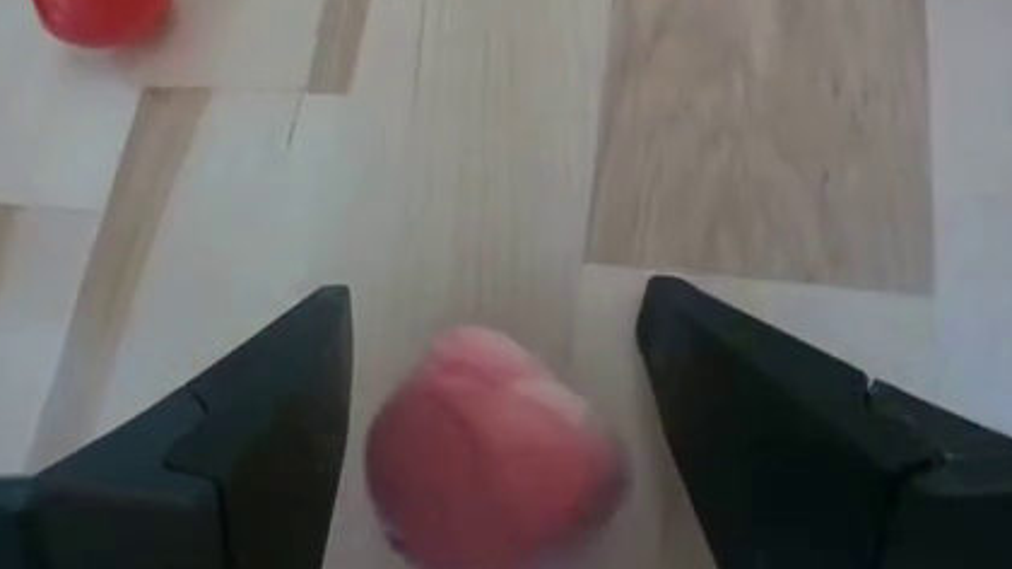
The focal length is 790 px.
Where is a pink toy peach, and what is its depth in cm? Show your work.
Position in the image: (485, 459)
Opposite edges: (396, 390), (568, 548)
Apparent span = √((568 - 396)² + (548 - 390)²) = 234 px
Actual span ≈ 2.5 cm
Distance = focal length · actual span / apparent span = 790 · 2.5 / 234 = 8.4 cm
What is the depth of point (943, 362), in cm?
9.0
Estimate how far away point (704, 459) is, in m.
0.09
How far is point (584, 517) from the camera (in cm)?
8.5
